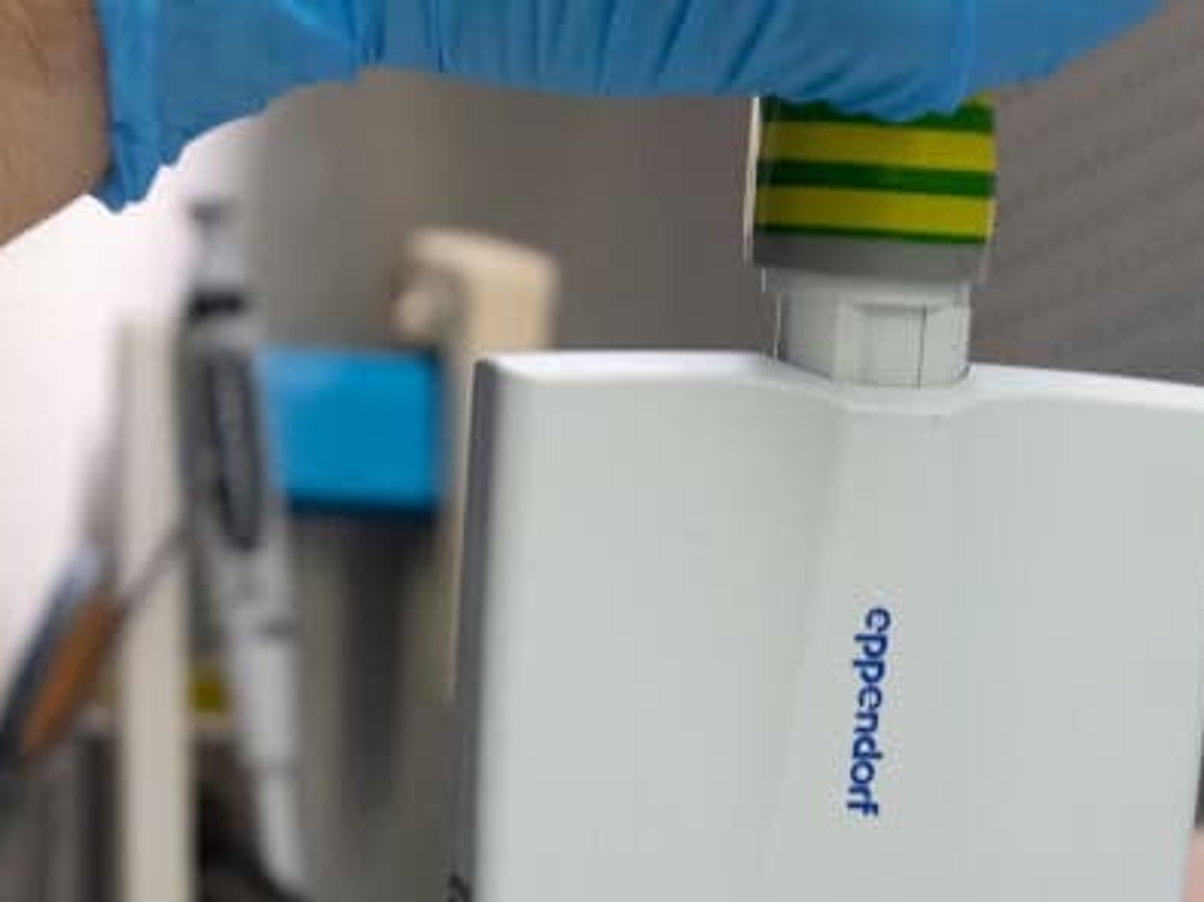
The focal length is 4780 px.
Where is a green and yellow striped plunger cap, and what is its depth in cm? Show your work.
Position in the image: (873, 190)
Opposite edges: (751, 184), (992, 193)
Size in pixels = √((992 - 751)² + (193 - 184)²) = 241 px
Real size ≈ 2.8 cm
Distance from the camera = focal length × real size / size in pixels = 4780 × 2.8 / 241 = 55.5 cm
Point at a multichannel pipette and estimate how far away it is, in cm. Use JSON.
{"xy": [830, 742], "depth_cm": 55.5}
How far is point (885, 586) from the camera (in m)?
0.555
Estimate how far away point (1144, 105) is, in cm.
101.9
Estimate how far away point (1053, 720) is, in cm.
56.6
